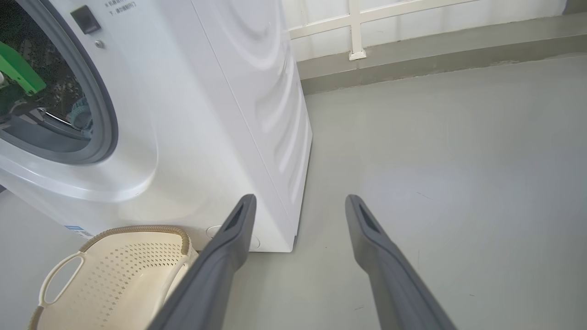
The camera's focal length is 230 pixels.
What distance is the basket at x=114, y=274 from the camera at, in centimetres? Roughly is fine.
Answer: Close to 46cm.
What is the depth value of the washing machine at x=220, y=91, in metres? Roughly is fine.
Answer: 0.24m, roughly.
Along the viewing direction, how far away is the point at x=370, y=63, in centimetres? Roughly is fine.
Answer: That's 85cm.
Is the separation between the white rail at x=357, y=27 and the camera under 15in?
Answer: no
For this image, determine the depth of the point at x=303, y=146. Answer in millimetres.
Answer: The camera is 564mm from the point at x=303, y=146.
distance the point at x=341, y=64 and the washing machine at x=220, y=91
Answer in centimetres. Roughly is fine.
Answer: It's about 78cm.
